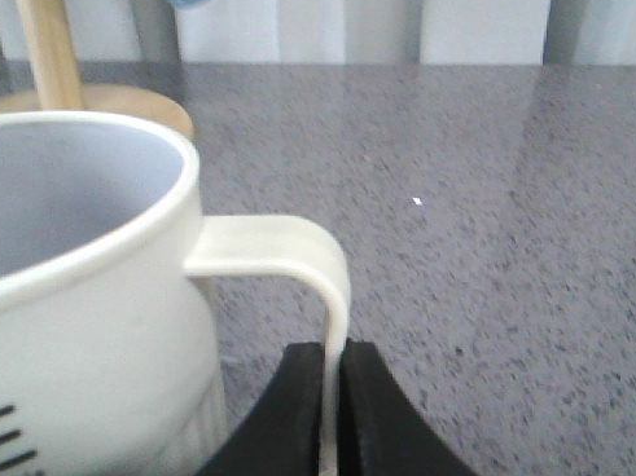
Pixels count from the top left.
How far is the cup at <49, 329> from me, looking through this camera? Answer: Around 7.4 centimetres
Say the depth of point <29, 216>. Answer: Around 12.3 centimetres
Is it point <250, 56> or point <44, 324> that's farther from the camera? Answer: Point <250, 56>
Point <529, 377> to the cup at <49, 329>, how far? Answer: Around 17.5 centimetres
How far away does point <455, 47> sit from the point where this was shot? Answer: Around 47.9 centimetres
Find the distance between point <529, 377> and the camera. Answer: Around 21.1 centimetres
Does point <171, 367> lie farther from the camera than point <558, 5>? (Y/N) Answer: N
